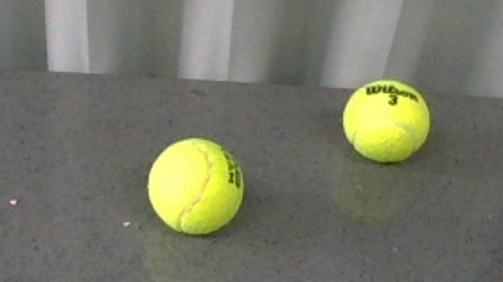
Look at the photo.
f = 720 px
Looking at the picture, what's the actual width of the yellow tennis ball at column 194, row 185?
Close to 65 mm.

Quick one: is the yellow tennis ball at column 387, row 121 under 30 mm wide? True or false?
False.

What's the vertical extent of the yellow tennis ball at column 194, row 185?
I'd say 64 mm.

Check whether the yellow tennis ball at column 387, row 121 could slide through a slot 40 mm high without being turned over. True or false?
False.

